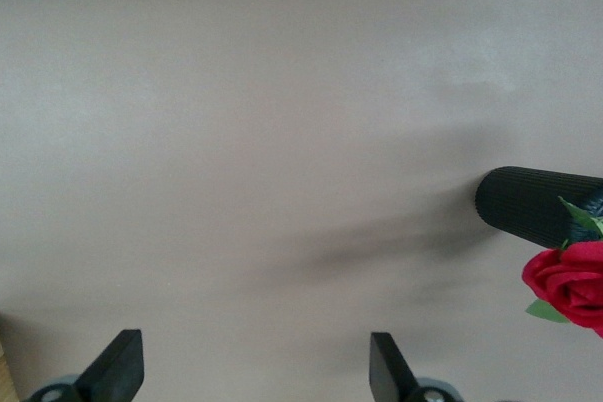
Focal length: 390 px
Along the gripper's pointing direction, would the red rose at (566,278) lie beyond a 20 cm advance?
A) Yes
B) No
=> B
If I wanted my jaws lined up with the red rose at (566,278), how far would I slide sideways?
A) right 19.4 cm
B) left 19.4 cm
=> A
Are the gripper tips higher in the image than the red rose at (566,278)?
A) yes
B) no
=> B
